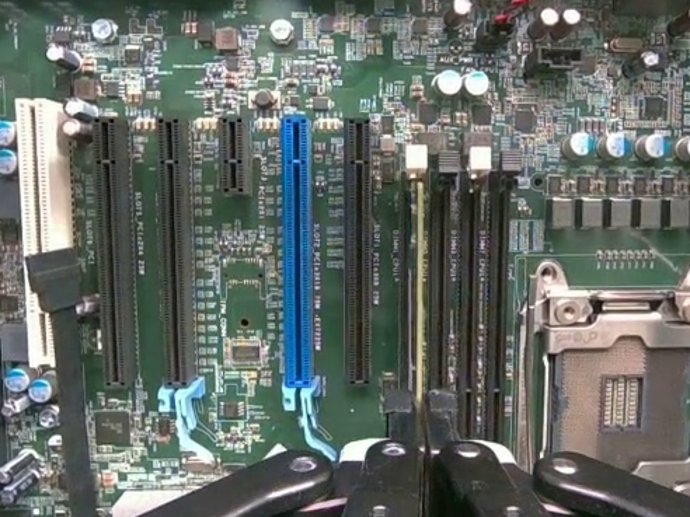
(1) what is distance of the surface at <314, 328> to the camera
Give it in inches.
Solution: About 7.7 in
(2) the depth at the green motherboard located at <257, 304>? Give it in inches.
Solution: About 7.7 in
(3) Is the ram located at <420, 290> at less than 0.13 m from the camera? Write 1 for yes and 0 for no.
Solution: 0
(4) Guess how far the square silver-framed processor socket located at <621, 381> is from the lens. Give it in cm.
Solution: About 19.3 cm
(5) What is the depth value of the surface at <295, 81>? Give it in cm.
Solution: About 18.5 cm
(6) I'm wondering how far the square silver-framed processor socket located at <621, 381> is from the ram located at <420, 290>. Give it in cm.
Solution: About 8.4 cm
